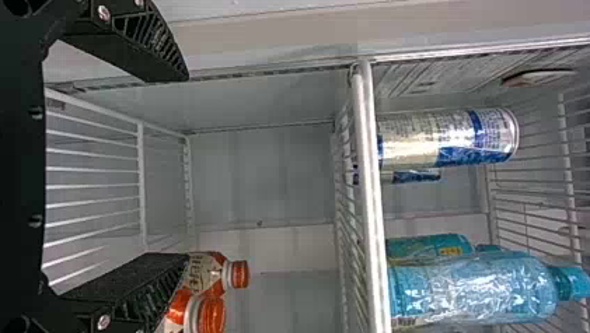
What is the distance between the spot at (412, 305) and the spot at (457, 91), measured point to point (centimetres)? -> Estimated: 28.7 centimetres.
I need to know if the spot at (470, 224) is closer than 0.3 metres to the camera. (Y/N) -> N
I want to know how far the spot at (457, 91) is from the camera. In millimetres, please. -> The spot at (457, 91) sits about 404 millimetres away.
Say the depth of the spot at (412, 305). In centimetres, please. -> 27.0 centimetres from the camera.
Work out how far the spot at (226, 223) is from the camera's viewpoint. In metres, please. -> Depth: 0.591 metres.
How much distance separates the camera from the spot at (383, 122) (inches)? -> Close to 10.5 inches.
